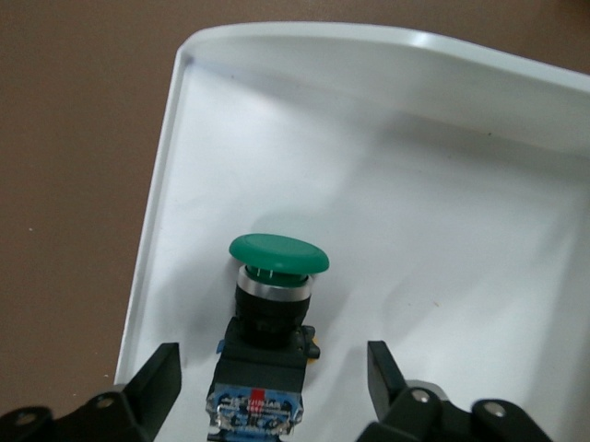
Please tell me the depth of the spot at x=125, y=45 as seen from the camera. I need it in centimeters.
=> Estimated at 22.1 centimeters.
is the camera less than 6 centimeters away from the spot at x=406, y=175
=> No.
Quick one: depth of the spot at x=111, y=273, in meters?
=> The camera is 0.236 meters from the spot at x=111, y=273.
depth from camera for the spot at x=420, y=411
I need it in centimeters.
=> Approximately 10.0 centimeters.
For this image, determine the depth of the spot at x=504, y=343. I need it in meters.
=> Roughly 0.167 meters.
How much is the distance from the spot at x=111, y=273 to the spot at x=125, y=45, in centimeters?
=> 14.7 centimeters
